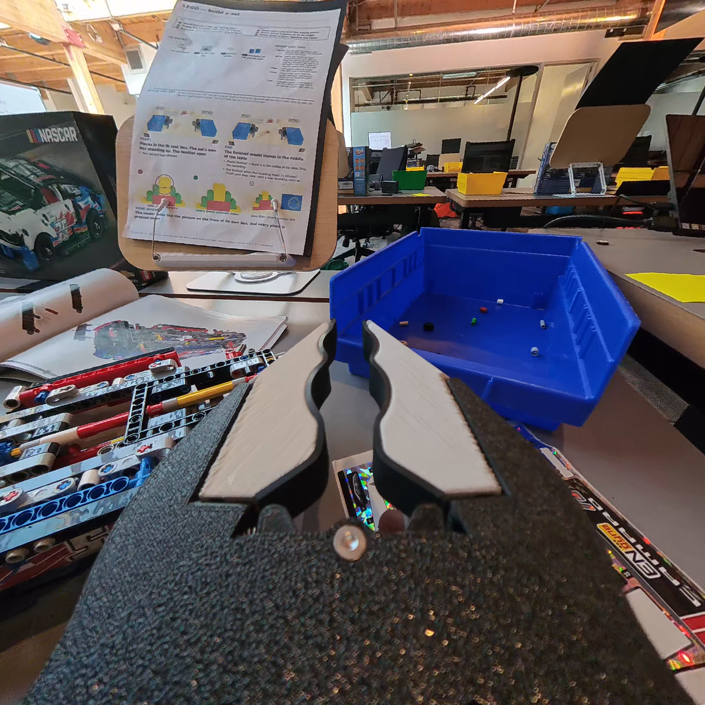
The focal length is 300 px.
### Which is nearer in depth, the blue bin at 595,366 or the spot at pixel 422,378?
the spot at pixel 422,378

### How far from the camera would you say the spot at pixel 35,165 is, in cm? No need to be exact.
48 centimetres

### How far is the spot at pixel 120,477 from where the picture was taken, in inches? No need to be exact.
5 inches

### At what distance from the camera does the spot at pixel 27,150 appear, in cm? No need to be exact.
47 centimetres

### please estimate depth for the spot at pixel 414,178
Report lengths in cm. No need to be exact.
173 centimetres

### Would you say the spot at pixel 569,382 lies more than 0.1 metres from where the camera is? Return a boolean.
true

